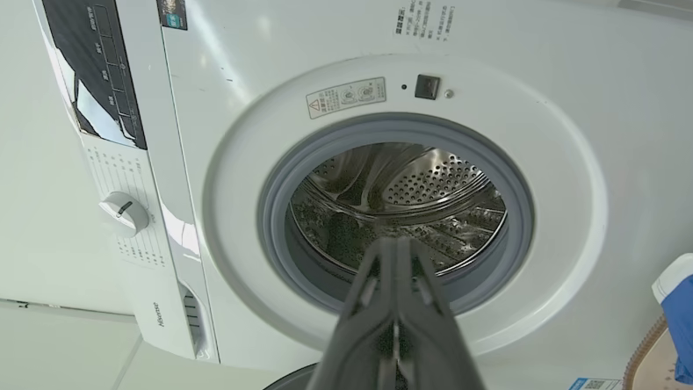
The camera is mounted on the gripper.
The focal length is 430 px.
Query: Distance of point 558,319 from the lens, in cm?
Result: 57.4 cm
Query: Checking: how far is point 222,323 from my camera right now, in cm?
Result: 65.1 cm
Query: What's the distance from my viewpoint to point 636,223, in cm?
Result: 47.0 cm
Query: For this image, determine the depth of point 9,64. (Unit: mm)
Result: 1097 mm
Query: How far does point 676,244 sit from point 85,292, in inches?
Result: 69.3 in
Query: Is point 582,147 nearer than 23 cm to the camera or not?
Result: no
